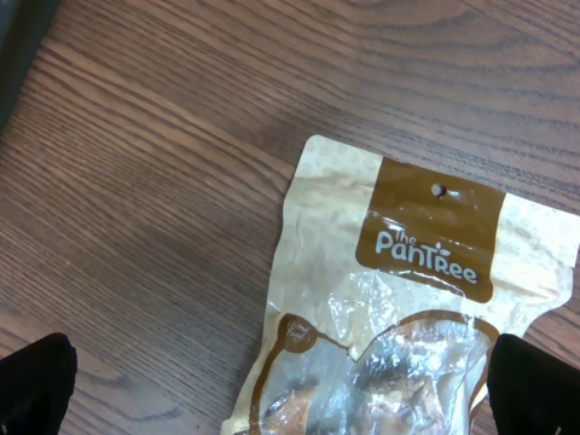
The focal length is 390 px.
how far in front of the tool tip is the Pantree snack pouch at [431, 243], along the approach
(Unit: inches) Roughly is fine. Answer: Around 4 inches
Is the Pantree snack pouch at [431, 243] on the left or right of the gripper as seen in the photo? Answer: Right
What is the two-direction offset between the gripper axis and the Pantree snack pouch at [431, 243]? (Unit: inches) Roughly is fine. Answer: Right 3 inches and down 1 inch
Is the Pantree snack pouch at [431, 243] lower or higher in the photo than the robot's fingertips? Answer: Higher
